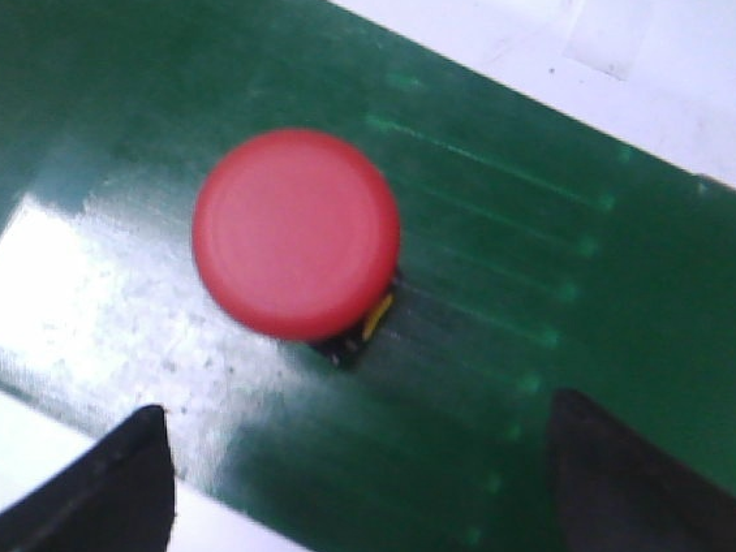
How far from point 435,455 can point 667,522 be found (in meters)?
0.11

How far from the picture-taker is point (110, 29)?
0.20m

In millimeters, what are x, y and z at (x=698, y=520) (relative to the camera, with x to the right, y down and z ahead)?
(37, 28, 74)

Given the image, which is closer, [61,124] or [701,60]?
[61,124]

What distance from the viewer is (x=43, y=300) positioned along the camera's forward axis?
182mm

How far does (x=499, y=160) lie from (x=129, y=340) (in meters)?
0.12

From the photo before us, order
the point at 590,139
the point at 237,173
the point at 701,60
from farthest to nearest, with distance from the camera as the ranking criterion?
the point at 701,60
the point at 590,139
the point at 237,173

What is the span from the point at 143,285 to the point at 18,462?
11.0 cm

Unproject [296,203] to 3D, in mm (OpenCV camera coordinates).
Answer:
(-13, -13, 112)

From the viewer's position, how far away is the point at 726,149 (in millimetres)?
279

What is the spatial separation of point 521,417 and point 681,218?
79 millimetres

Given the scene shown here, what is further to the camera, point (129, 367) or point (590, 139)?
point (590, 139)

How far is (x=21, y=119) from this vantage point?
191 mm

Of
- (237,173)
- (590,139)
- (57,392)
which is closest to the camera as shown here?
(237,173)

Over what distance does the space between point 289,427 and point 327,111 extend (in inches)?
3.76

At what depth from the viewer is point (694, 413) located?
0.19m

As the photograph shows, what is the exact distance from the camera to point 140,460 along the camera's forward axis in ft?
0.32

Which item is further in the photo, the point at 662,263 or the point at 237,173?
the point at 662,263

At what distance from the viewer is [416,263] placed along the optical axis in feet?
0.63

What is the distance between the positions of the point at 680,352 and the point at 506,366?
0.05m

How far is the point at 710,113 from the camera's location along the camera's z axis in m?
0.28

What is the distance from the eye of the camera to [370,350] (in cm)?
18.6

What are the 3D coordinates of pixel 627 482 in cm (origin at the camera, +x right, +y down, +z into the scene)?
(3.4, 2.7, 8.6)
